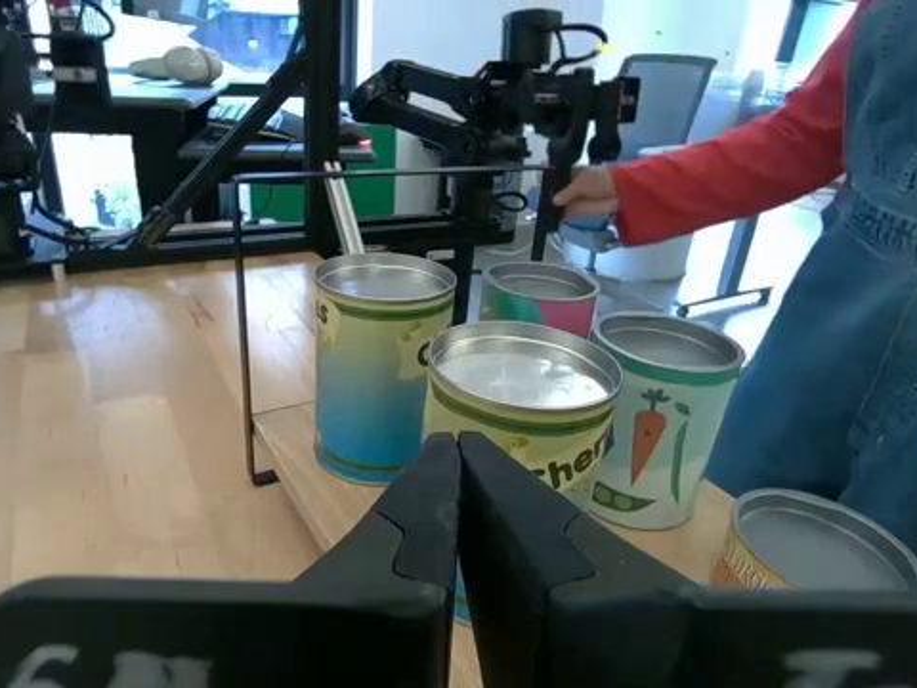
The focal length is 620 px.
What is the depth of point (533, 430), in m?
0.187
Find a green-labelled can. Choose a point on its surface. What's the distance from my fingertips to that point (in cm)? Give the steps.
Where the fingertips would meet: at (450, 458), depth ≈ 11.0 cm
Green-labelled can: at (665, 341), depth ≈ 29.0 cm
Forward = object depth − fingertip depth = 29.0 − 11.0 = 18.0 cm
Right of the fingertips ≈ 11.8 cm
Down from the fingertips ≈ -2.3 cm
Total distance = √(forward² + right² + down²) = √(18.0² + 11.8² + (-2.3)²) = 21.6 cm
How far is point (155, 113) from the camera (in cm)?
105.8
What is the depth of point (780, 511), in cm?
25.9
